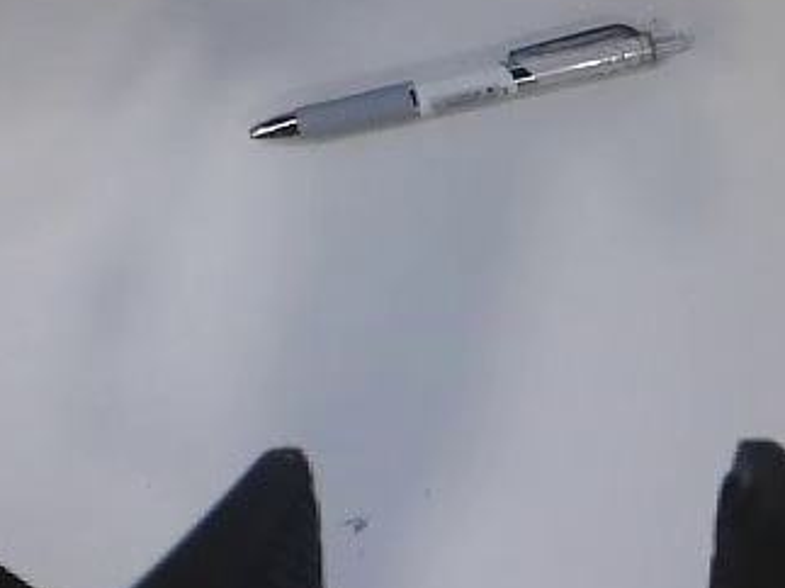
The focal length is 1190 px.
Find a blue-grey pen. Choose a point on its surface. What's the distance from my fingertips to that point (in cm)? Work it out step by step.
Where the fingertips would meet: pixel (513, 478), depth ~ 12.1 cm
Blue-grey pen: pixel (613, 49), depth ~ 40.1 cm
Ahead = object depth - fingertip depth = 40.1 - 12.1 = 28.0 cm
Right of the fingertips ~ 3.1 cm
Down from the fingertips ~ -8.6 cm
Straight-line distance = sqrt(ahead**2 + right**2 + down**2) = sqrt(28.0**2 + 3.1**2 + (-8.6)**2) = 29.5 cm
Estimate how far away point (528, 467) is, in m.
0.392
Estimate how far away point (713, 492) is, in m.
0.396
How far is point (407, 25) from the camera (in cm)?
40.5
